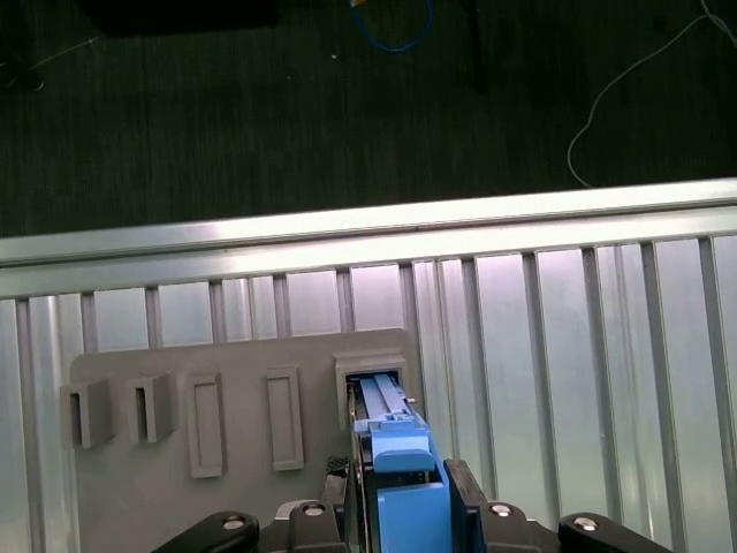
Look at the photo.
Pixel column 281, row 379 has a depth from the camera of 10.5 inches.
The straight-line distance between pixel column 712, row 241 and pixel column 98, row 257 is 15.6 inches.
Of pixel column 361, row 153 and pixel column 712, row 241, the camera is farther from pixel column 361, row 153.
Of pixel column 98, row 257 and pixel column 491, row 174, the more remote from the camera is pixel column 491, row 174.
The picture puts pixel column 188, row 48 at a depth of 43.7 inches.
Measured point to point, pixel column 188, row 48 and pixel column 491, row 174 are 31.9 inches apart.
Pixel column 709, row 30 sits 46.6 inches from the camera.
